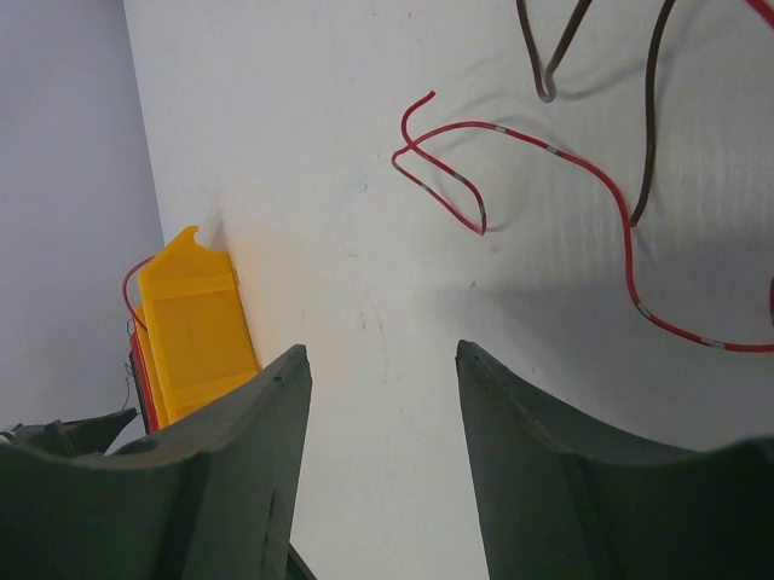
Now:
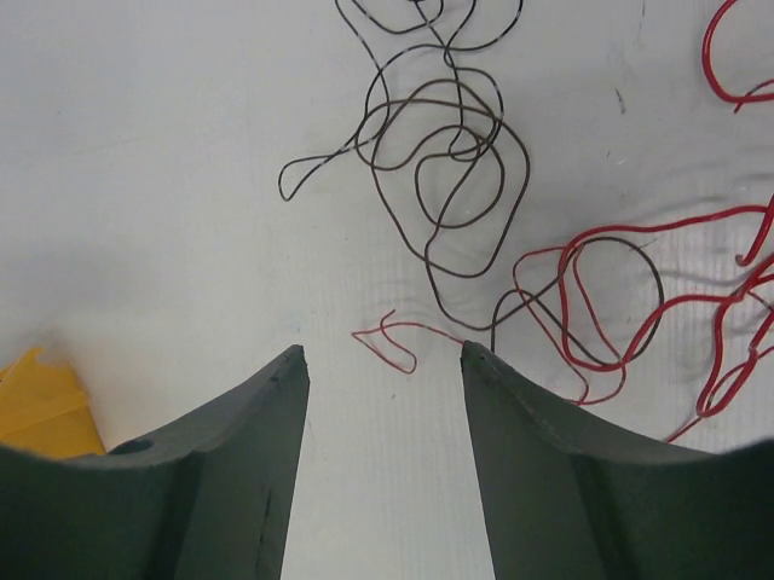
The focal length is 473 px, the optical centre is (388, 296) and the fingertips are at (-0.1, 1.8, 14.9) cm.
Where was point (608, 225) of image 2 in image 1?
out of view
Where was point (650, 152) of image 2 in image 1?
out of view
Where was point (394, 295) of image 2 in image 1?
[472, 92]
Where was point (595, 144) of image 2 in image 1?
out of view
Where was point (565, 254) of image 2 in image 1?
out of view
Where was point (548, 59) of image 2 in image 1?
out of view
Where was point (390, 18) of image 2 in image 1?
out of view
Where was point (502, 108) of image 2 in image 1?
out of view
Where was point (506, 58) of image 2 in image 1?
out of view
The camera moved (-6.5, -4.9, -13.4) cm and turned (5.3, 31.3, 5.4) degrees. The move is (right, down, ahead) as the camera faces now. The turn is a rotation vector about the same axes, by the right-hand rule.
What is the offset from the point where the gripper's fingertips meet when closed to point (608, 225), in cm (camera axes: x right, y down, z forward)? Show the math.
Match in image 1: out of view, so can't triangulate
Depth ≈ 22.7 cm
Right of the camera = (x − centre x) × depth / focal length = (608 − 388) × 22.7 / 473 = 10.6 cm
Down from the camera = (y − centre y) × depth / focal length = (225 − 296) × 22.7 / 473 = -3.4 cm
From the fingertips = (right, down, depth) − fingertips = (10.6, -3.4, 22.7) − (-0.1, 1.8, 14.9) = (10.7, -5.2, 7.8) cm
Would the fingertips close on that exact spot? no
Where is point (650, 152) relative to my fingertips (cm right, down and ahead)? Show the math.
Match in image 1: out of view, so can't triangulate
Depth ≈ 21.5 cm
Right of the camera = (x − centre x) × depth / focal length = (650 − 388) × 21.5 / 473 = 11.9 cm
Down from the camera = (y − centre y) × depth / focal length = (152 − 296) × 21.5 / 473 = -6.5 cm
From the fingertips = (right, down, depth) − fingertips = (11.9, -6.5, 21.5) − (-0.1, 1.8, 14.9) = (12.0, -8.3, 6.6) cm
Would the fingertips close on that exact spot? no
